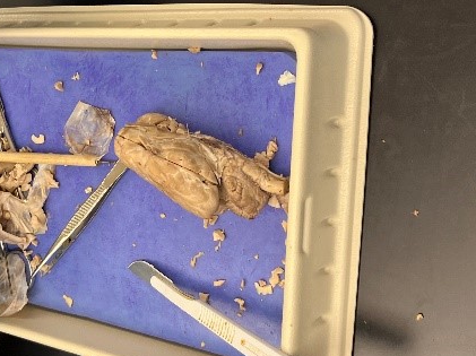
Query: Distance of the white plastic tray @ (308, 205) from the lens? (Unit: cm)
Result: Roughly 41.1 cm
